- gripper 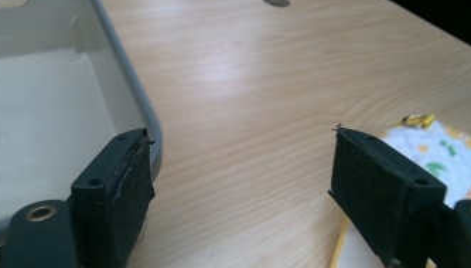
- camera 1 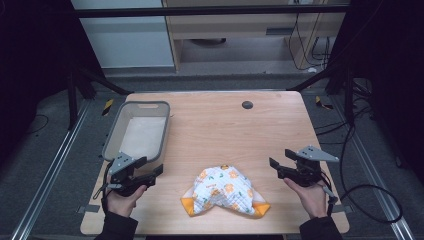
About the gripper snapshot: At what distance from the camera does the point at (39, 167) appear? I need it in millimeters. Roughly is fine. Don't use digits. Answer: two hundred twenty-eight millimetres
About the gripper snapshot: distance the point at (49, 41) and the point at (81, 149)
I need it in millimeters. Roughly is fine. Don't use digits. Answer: one hundred fifty-one millimetres
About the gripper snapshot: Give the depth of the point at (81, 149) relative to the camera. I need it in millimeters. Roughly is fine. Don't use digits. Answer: two hundred forty-seven millimetres
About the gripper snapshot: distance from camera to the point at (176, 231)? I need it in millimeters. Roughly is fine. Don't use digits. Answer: two hundred seventeen millimetres
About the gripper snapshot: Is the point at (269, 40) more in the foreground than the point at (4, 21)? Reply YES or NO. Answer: NO
